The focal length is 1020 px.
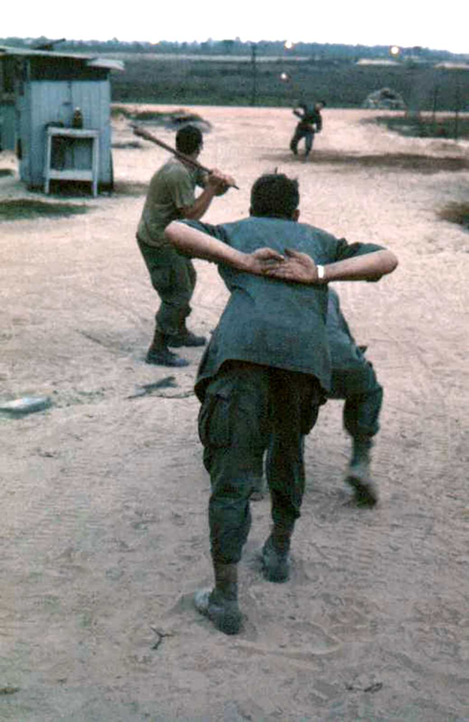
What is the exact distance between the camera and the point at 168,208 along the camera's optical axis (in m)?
7.40

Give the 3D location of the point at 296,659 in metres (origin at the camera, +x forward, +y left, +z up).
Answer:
(3.85, -0.24, -1.13)

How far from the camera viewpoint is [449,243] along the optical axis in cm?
1312

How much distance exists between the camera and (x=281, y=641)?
3.97 m

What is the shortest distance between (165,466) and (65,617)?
174 centimetres

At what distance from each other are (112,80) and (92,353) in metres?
60.0

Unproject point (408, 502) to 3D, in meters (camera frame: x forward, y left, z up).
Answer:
(5.36, -0.91, -0.74)

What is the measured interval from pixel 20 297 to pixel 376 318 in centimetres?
338

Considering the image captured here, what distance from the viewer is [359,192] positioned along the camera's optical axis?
59.1 ft

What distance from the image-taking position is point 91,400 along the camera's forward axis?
691 cm

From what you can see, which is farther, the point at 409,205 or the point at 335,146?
the point at 335,146

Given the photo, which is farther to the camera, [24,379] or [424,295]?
[424,295]

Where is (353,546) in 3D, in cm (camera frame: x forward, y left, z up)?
(482, -56, -88)

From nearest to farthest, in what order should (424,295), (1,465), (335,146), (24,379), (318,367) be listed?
1. (318,367)
2. (1,465)
3. (24,379)
4. (424,295)
5. (335,146)

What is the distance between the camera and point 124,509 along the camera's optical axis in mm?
5156

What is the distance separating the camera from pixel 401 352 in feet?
27.0

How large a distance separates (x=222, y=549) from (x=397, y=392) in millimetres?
3646

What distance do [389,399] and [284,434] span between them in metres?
3.32

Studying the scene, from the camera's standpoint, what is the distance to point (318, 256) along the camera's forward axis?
12.5 feet

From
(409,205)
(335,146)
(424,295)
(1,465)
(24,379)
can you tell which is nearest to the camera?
(1,465)

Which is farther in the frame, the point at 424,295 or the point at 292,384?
the point at 424,295

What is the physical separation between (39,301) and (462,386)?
4.23 m

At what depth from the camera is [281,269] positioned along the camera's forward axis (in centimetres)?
365
